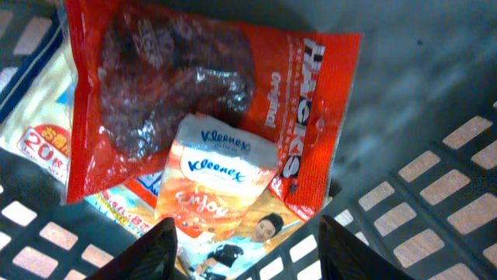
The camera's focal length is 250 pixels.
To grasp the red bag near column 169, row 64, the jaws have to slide left.
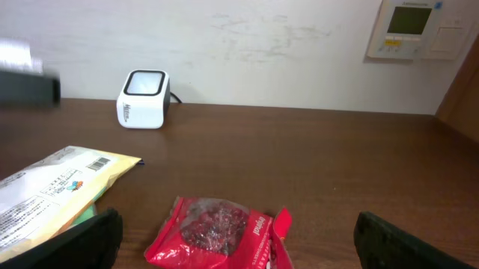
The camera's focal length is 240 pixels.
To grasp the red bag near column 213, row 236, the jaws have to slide left.
